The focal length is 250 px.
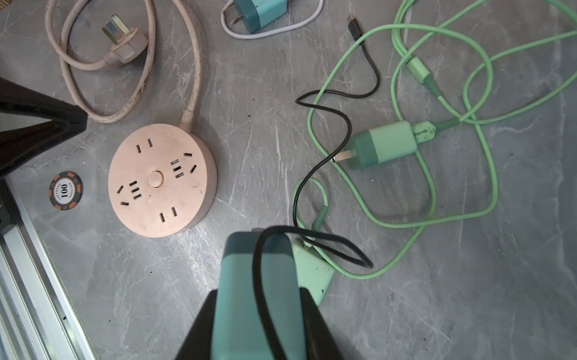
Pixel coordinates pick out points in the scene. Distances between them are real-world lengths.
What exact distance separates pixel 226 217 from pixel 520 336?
266mm

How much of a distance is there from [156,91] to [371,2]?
24.0 centimetres

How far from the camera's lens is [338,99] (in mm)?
248

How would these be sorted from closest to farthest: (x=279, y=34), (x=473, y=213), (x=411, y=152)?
(x=411, y=152) → (x=473, y=213) → (x=279, y=34)

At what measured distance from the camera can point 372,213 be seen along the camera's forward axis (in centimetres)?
24.5

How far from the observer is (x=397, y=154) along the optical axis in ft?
0.68

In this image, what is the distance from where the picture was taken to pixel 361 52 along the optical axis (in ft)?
0.82

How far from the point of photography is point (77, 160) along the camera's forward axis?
0.25 metres

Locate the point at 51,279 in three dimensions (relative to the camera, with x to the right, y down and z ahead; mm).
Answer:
(-259, 101, 251)

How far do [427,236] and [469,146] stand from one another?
0.09m

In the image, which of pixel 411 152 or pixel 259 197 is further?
pixel 259 197

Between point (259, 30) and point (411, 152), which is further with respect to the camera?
point (259, 30)

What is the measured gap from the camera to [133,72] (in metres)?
0.25

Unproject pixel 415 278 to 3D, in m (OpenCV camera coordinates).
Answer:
(0.110, 0.080, 0.243)

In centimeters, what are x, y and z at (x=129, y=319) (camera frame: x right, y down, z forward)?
(-16.3, 13.3, 24.7)

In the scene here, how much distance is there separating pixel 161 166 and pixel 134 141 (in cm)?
3.7

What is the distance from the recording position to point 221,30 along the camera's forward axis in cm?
25.3

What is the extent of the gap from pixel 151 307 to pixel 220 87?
222mm

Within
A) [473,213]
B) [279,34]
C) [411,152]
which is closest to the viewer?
[411,152]

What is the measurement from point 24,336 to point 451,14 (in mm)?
537

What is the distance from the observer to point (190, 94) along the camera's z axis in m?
0.25

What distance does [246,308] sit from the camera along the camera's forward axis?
75mm

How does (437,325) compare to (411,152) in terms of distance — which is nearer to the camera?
(411,152)
